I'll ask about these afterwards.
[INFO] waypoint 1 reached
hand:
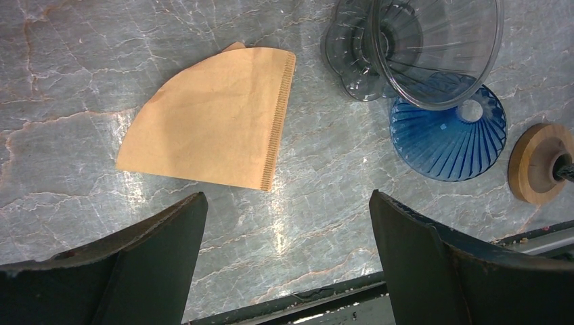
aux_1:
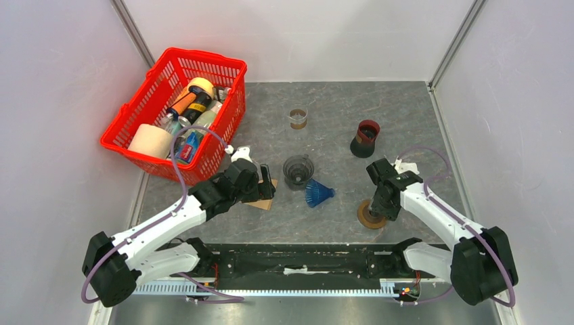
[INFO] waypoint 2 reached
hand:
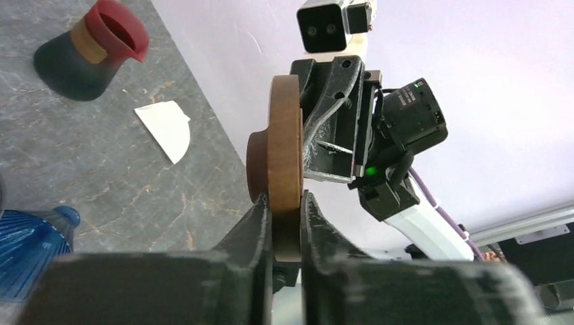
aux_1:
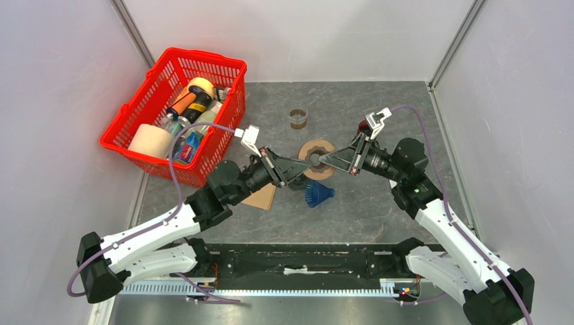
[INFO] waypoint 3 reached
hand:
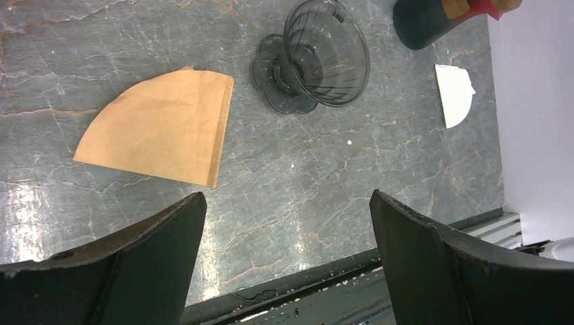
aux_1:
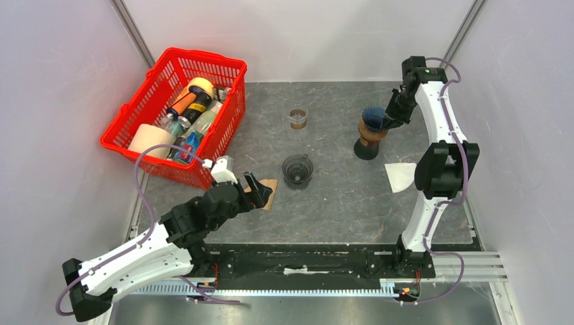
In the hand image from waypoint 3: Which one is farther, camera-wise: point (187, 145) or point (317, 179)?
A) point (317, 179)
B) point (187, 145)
A
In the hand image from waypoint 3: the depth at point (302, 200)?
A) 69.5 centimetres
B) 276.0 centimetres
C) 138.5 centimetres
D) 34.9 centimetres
D
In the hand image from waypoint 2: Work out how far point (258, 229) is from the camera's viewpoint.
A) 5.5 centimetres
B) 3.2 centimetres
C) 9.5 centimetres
C
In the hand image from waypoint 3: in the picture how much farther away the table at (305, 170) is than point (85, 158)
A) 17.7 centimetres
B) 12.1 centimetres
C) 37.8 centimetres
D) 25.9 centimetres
B
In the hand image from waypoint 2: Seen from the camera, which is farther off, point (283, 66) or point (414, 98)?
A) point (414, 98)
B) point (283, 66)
B
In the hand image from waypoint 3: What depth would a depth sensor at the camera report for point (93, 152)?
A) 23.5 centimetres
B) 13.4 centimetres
A
